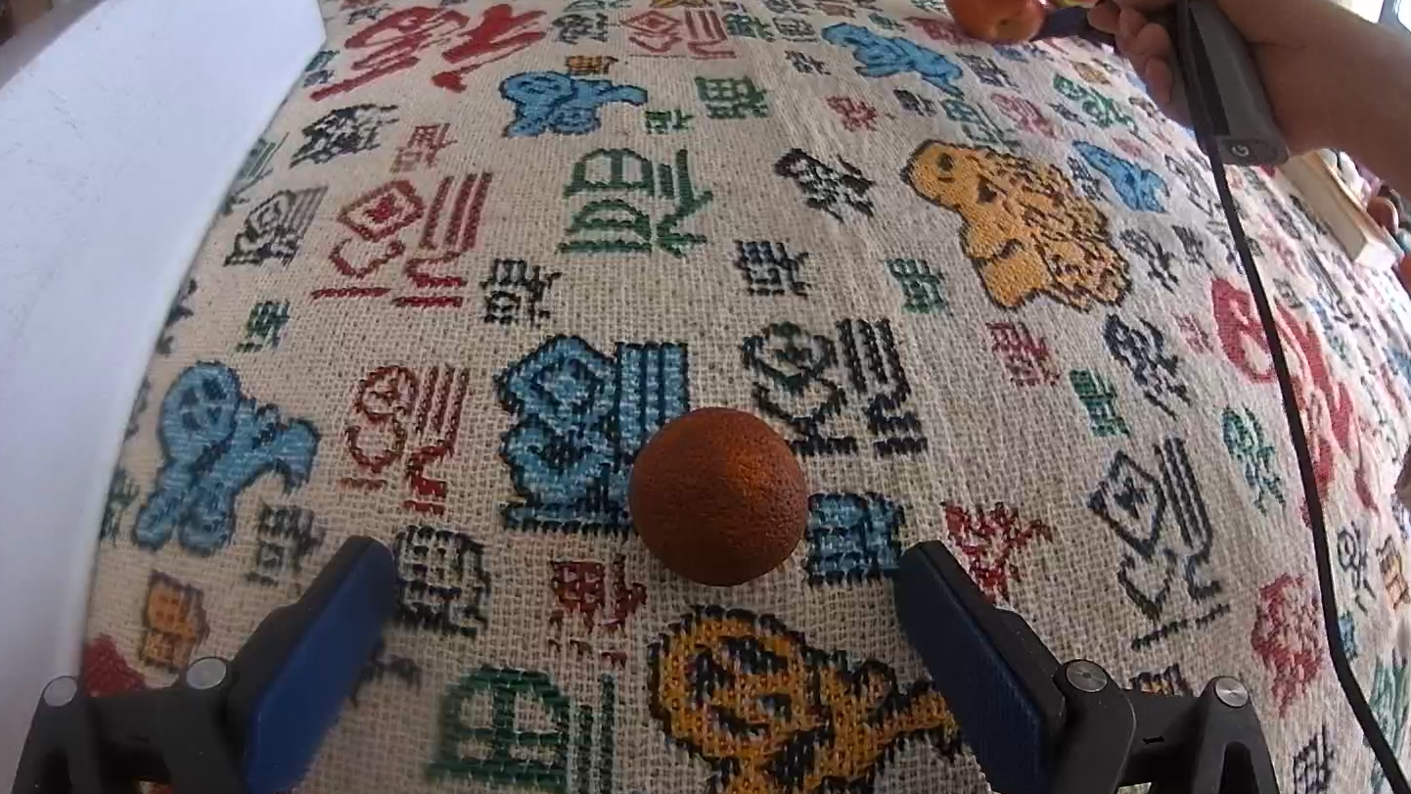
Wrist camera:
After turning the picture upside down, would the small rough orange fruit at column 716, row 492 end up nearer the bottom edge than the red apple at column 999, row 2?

No

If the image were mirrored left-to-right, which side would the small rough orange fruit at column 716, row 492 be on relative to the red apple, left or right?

Right

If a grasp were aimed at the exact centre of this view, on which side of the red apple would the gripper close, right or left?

Left

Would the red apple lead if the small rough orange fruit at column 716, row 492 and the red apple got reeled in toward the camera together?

No

